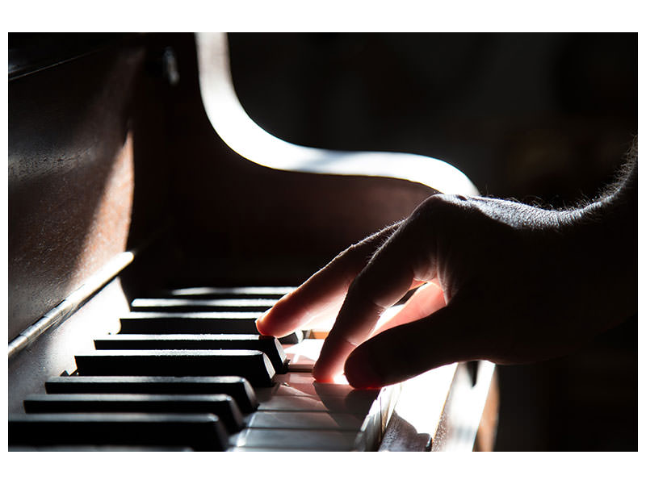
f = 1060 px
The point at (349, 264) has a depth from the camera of 514 millimeters.
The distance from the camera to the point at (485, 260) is 470 millimeters.
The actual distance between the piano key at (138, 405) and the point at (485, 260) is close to 164 millimeters.
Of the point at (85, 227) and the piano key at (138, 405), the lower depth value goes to the piano key at (138, 405).
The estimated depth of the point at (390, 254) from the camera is 484 millimeters.
